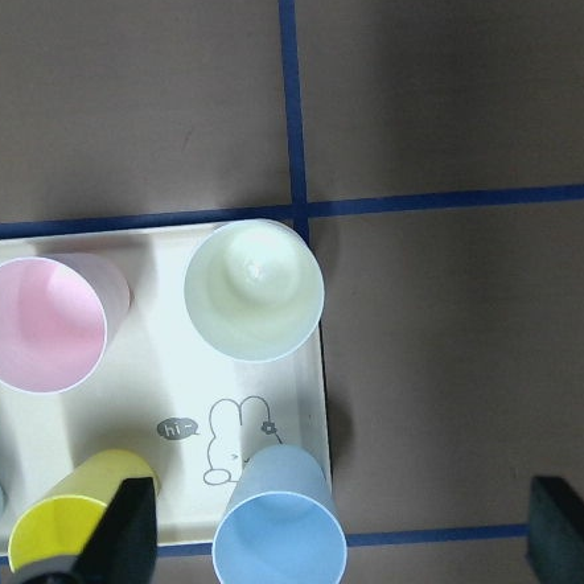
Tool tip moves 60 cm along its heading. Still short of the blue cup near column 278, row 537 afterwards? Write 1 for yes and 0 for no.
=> 0
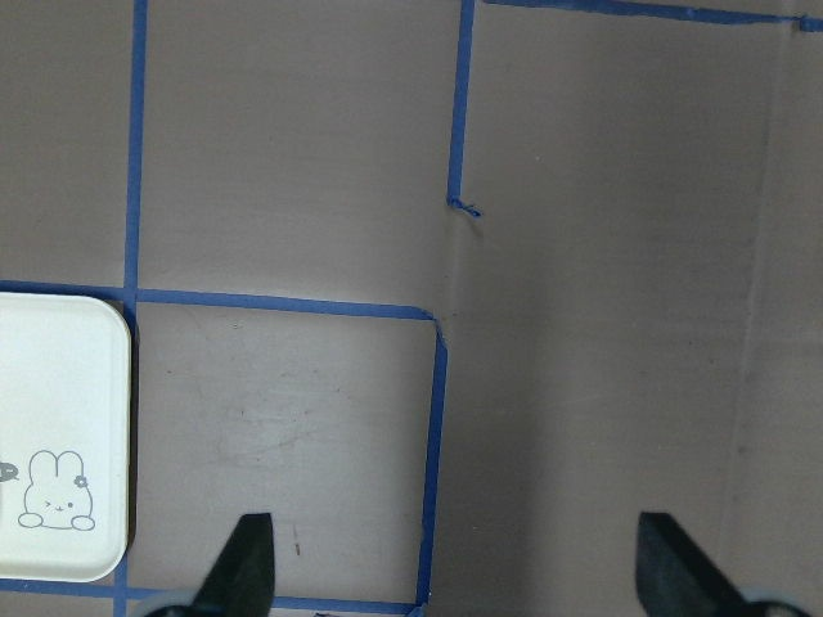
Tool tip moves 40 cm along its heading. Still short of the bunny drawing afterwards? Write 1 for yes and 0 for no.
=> 0
